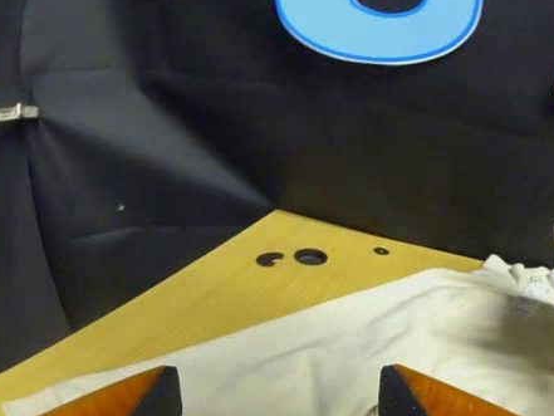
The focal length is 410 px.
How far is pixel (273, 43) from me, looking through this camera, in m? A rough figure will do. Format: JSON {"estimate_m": 0.57}
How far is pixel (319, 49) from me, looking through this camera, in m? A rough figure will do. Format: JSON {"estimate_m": 0.52}
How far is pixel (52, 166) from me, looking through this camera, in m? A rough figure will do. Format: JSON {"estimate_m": 0.68}
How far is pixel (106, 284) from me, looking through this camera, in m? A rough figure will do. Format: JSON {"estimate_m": 0.77}
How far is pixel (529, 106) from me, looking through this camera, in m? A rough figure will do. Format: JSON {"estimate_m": 0.44}
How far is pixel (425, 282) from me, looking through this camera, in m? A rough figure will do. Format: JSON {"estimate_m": 0.56}
